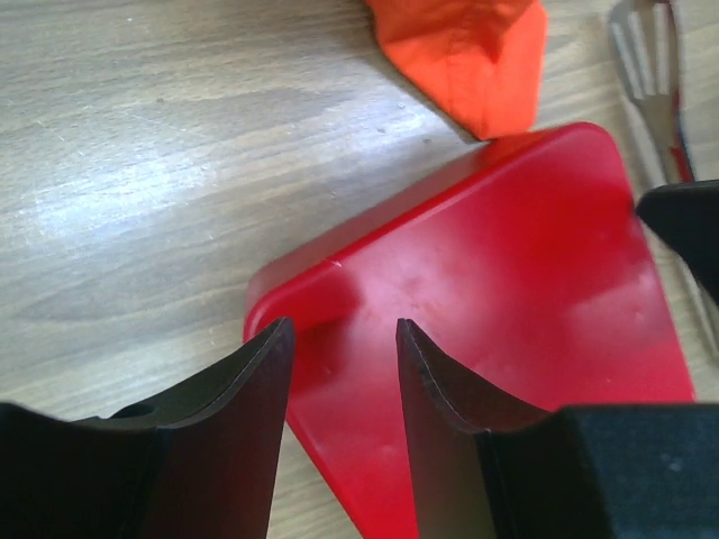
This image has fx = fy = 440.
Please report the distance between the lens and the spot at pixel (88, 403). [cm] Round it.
~22cm
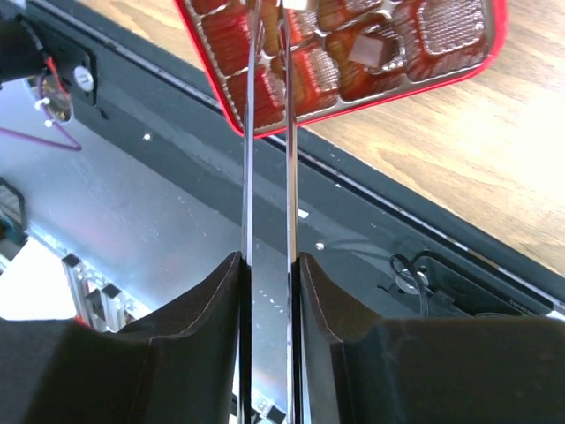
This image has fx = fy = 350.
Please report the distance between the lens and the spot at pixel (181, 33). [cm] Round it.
~31cm
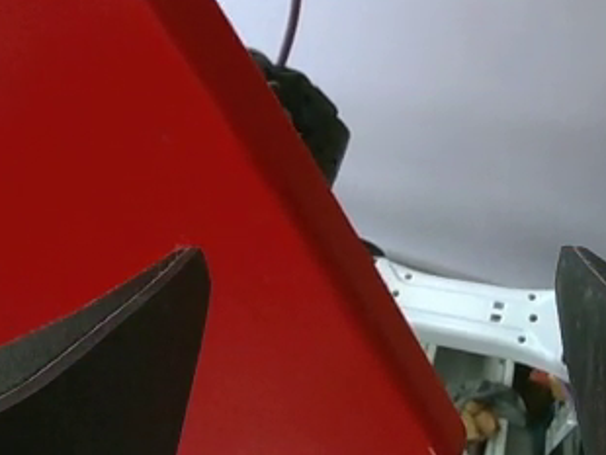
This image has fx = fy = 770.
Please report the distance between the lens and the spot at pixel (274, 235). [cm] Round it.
~17cm
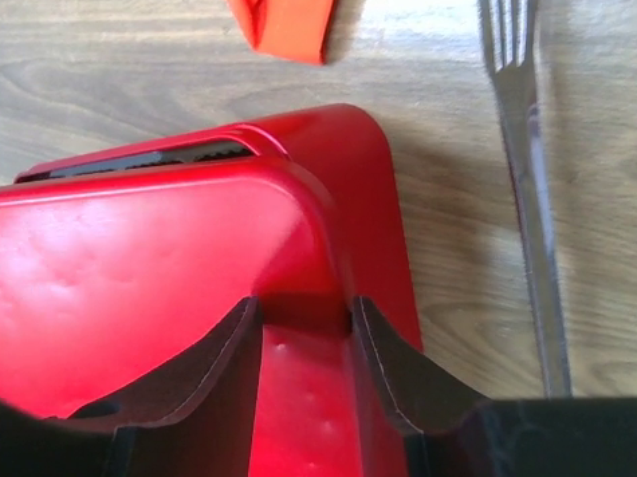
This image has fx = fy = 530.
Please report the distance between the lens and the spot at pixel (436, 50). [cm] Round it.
~17cm
